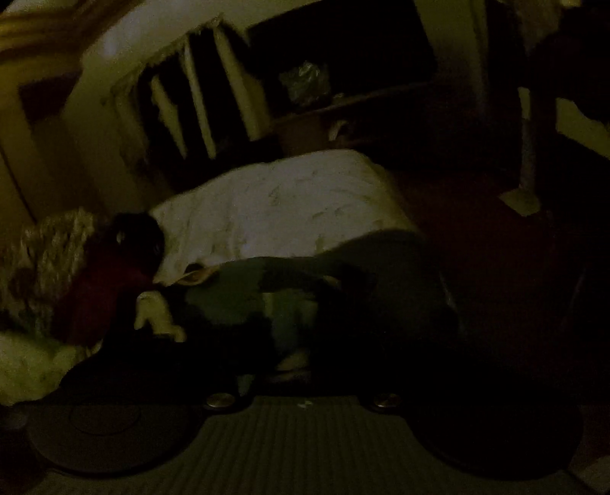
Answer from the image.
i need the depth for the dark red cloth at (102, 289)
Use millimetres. 611 mm
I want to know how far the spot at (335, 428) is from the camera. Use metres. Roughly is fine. 0.05 m
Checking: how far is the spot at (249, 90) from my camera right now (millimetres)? 1564 mm
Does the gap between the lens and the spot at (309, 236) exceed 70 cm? no
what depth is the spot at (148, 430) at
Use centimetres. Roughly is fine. 4 cm
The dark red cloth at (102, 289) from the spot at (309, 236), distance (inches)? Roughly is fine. 22 in
